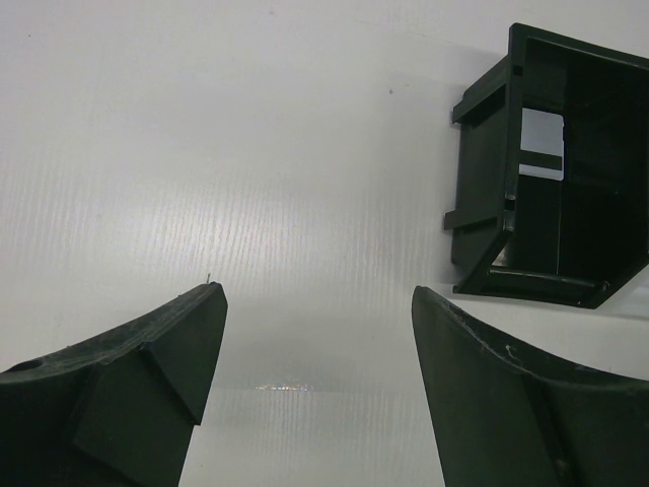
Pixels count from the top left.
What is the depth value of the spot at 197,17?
29.3 cm

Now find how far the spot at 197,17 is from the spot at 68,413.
31.0 cm

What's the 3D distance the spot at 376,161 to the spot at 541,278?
14.7 cm

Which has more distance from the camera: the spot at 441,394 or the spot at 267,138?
the spot at 267,138

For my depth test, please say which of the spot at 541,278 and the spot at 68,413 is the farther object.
the spot at 541,278

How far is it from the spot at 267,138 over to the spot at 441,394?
23.7 cm

